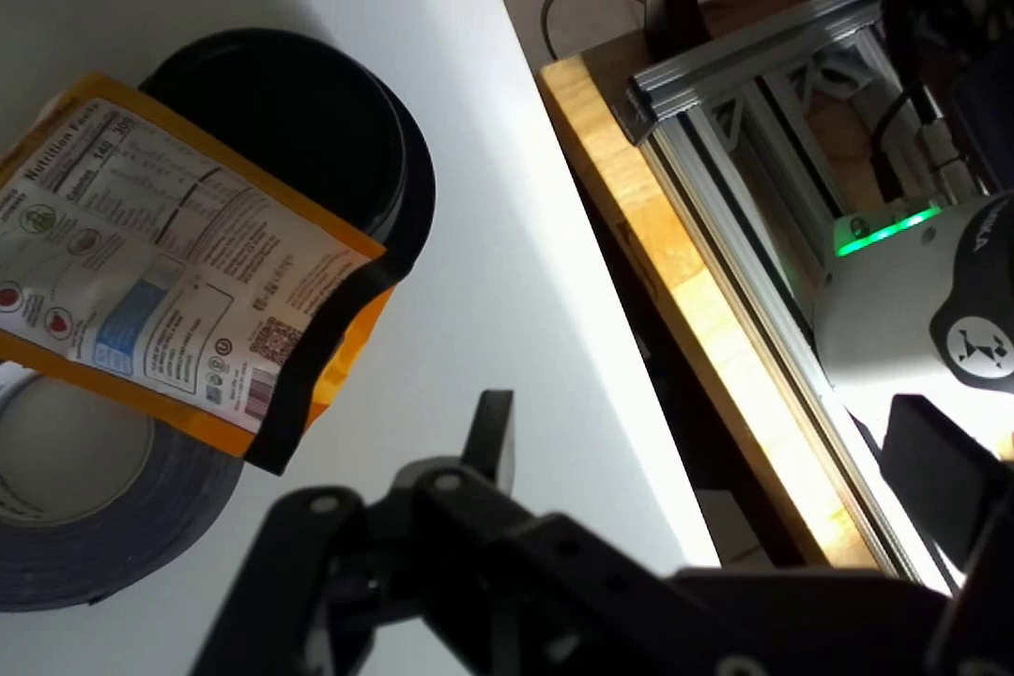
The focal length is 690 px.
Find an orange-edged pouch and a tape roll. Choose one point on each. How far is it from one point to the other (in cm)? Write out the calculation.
Orange-edged pouch: at (171, 284), depth ≈ 31.0 cm
Tape roll: at (58, 545), depth ≈ 31.0 cm
Gap in the image plane ≈ 12.8 cm
Depth gap = 31.0 - 31.0 = 0.0 cm
Total distance = √(gap in the image plane² + depth gap²) = √(12.8² + 0.0²) = 12.8 cm
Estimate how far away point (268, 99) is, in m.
0.377
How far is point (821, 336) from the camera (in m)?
0.463
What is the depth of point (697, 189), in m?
0.469
